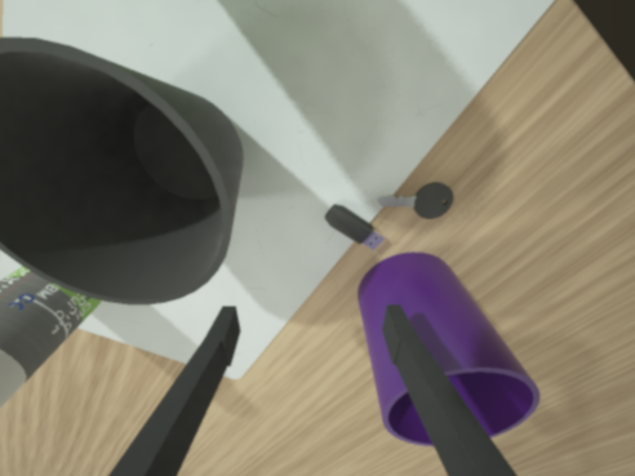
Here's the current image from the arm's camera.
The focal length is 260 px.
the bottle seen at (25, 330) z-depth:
14.2 centimetres.
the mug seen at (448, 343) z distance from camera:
13.0 centimetres.
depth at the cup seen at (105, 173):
13.3 centimetres.
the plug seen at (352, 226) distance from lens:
17.2 centimetres.
